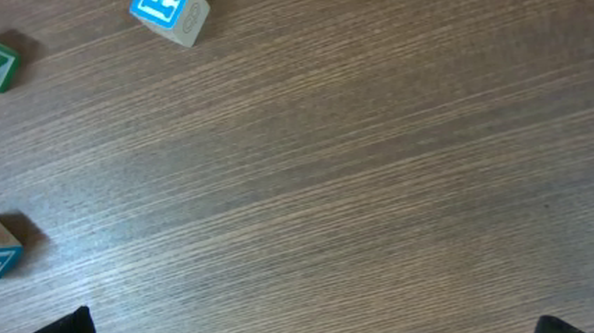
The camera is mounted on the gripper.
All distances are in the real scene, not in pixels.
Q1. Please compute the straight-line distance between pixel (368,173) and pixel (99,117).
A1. Around 17.5 centimeters.

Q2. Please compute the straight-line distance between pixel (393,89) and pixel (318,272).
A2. Around 11.7 centimeters.

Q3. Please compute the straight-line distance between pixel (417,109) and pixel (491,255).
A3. Around 9.3 centimeters.

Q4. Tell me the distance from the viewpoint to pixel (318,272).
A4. Pixel (318,272) sits about 26.2 centimeters away.

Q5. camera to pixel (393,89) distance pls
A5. 26.8 centimeters.

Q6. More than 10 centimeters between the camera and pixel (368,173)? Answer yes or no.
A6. Yes

